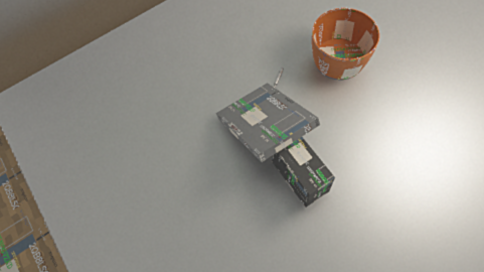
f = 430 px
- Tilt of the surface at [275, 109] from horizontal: 29°
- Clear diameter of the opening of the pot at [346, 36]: 111 mm
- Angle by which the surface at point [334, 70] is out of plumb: 9°
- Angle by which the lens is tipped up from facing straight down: 25°
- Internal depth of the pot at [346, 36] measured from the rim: 76 mm
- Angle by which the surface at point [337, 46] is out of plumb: 90°
